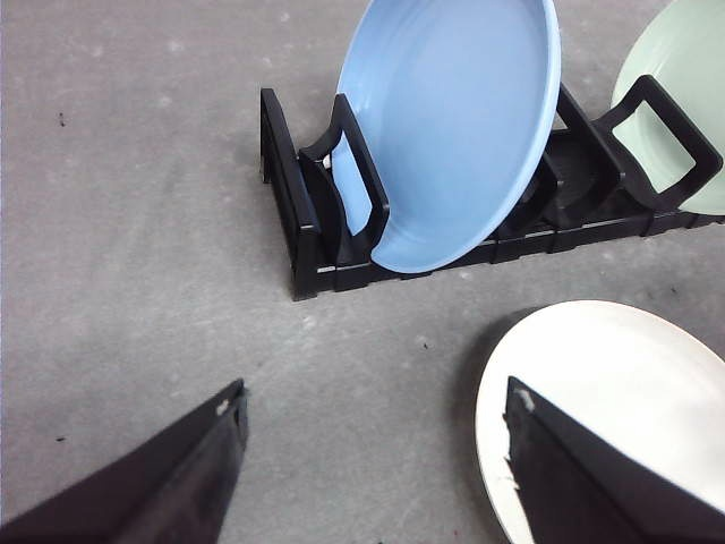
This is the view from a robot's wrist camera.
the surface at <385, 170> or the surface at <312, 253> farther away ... surface at <385, 170>
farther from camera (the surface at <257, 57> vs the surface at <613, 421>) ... surface at <257, 57>
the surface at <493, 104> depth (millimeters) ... 295
